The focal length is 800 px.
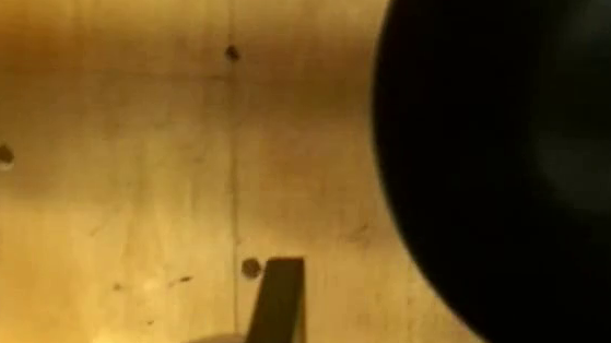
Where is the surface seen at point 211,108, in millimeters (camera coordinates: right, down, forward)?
(-40, -27, 356)

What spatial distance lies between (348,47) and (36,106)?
0.158 metres

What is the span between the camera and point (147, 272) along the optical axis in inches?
14.96

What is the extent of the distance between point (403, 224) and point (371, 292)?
81mm

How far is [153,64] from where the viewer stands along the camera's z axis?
0.365m

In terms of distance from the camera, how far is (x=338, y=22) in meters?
0.329

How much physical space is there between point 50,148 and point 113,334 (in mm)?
94

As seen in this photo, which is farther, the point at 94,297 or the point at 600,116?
the point at 94,297

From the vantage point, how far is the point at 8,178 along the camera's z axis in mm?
405

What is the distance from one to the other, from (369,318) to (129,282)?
0.121 metres

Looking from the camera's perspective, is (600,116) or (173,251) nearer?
(600,116)

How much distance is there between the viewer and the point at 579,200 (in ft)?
0.965

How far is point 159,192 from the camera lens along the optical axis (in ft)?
1.221

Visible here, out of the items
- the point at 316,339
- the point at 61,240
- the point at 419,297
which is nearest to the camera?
the point at 419,297

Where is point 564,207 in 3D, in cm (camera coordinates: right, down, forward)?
(9.7, 1.3, 29.6)

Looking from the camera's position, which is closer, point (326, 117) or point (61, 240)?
point (326, 117)

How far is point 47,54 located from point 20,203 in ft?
0.245

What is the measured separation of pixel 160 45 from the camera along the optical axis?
1.190 ft

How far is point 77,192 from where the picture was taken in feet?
1.279

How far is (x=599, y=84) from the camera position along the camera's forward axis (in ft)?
0.946

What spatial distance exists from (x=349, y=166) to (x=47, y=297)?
0.175 meters

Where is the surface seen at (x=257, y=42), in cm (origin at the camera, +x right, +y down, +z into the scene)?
(-1.9, -5.3, 34.4)

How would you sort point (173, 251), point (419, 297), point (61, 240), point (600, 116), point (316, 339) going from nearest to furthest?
point (600, 116) < point (419, 297) < point (316, 339) < point (173, 251) < point (61, 240)
